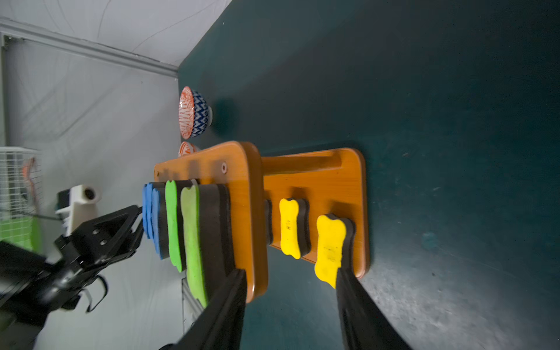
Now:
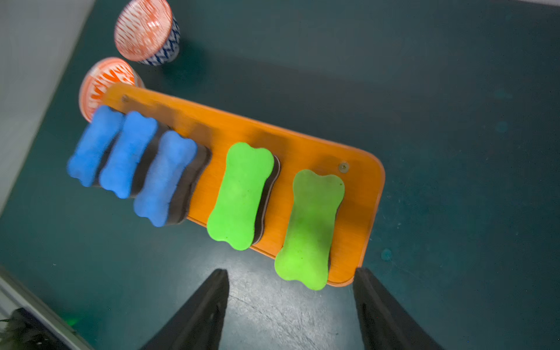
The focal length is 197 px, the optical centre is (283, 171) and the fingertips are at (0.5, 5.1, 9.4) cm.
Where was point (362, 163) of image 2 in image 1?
[232, 156]
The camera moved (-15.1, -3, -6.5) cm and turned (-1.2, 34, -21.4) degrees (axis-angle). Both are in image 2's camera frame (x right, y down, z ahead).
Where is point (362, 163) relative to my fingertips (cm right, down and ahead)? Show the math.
In image 1: (232, 156)
Lens distortion: small
Without the rotation = (232, 156) rotated by (1.2, -34, 21.4) degrees = (81, 91)
Parallax in x = 81 - 362 = -281 px
Pixels from centre = 81 - 283 = -202 px
Depth = (focal length · move right - pixels from centre · move ahead) / parallax = (197 · (-15.1) - (-202) · (-6.5)) / (-281) = (-2974.7 - 1313) / (-281) = -4287.7 / (-281) = 15.3 cm
Right of the camera = (x - centre x) · depth / focal length = (362 - 283) · 15.3 / 197 = 6.1 cm
Down from the camera = (y - centre y) · depth / focal length = (163 - 171) · 15.3 / 197 = -0.6 cm
From the fingertips = (right, down, depth) - fingertips = (6.1, -0.6, 15.3) - (0.5, 5.1, 9.4) = (5.6, -5.7, 5.9) cm
Would the fingertips close on that exact spot? no
